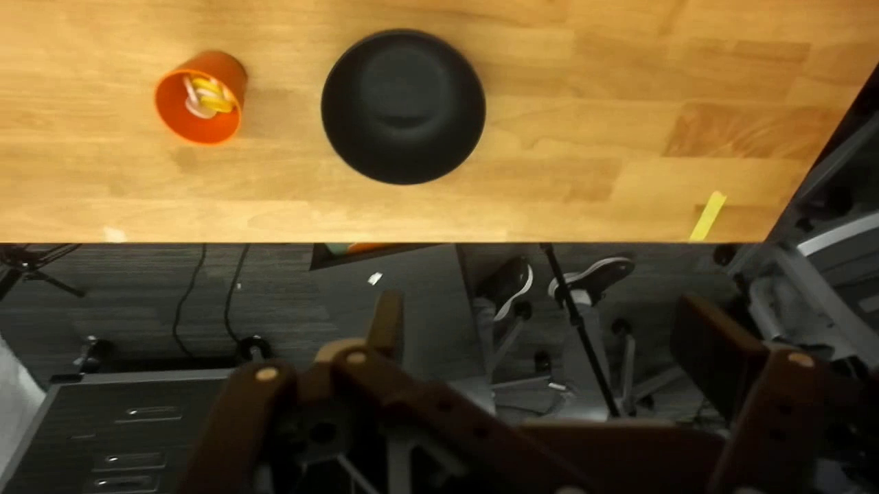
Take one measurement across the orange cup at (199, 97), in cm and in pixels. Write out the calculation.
True span ≈ 9.1 cm
Edges: (192, 141), (207, 51)
Apparent span = √((207 - 192)² + (141 - 51)²) = 91 px
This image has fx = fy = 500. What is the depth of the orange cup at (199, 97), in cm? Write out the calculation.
Depth = focal length · true span / apparent span = 500 · 9.1 / 91 = 50.0 cm
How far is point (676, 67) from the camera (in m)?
0.582
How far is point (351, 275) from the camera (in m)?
1.125
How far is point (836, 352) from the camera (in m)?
1.106
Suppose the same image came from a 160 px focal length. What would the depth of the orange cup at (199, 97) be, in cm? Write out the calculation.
Depth = focal length · true span / apparent span = 160 · 9.1 / 91 = 16.0 cm
